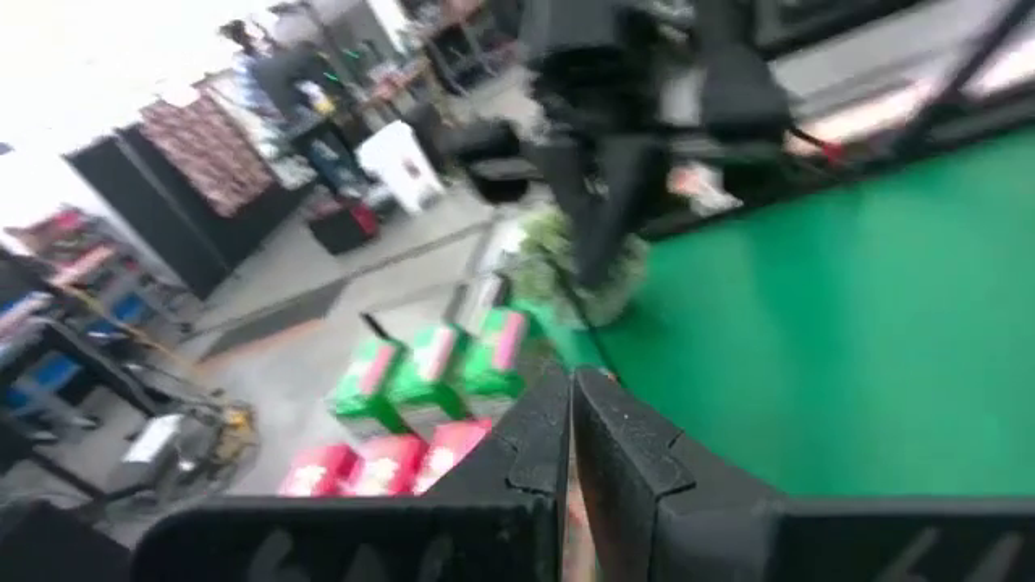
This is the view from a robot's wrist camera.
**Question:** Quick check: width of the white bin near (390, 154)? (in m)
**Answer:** 0.36

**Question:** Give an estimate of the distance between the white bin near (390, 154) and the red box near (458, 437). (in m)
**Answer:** 3.79

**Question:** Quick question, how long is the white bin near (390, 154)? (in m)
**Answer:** 0.57

